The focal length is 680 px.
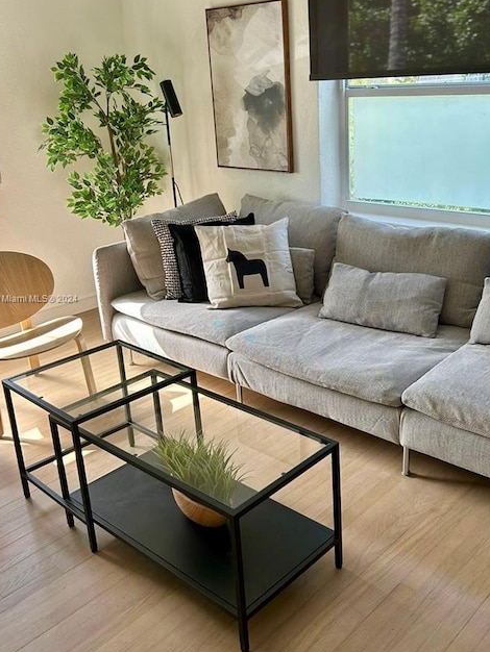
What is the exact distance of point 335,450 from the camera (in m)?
2.00

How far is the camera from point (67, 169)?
14.4 feet

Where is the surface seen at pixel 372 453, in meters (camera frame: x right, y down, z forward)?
(0.52, 0.52, 2.74)

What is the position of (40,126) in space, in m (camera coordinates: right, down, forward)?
(-1.26, -1.24, 4.19)

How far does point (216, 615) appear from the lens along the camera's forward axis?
79.8 inches

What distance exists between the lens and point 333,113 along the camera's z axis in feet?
11.8

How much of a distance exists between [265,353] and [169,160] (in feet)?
6.94

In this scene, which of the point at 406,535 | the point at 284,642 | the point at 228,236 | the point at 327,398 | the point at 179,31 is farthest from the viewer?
the point at 179,31

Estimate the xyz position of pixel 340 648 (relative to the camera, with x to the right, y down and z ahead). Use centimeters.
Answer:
(26, 88, 187)

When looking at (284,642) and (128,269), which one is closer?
(284,642)

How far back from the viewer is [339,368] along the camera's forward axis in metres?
2.64

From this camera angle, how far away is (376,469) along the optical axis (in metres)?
2.64

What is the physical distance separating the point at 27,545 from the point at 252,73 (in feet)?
8.82

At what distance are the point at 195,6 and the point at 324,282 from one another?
190 centimetres

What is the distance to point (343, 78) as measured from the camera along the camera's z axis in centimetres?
337

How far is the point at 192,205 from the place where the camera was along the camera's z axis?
12.5ft

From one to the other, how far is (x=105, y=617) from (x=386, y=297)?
66.9 inches

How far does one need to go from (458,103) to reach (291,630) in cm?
244

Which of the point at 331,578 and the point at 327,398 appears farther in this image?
the point at 327,398

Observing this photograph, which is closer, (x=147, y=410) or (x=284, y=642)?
(x=284, y=642)

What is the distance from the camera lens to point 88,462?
2664mm

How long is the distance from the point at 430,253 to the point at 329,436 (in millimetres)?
928

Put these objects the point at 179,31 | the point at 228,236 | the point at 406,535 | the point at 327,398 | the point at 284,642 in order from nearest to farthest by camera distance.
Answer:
the point at 284,642 < the point at 406,535 < the point at 327,398 < the point at 228,236 < the point at 179,31
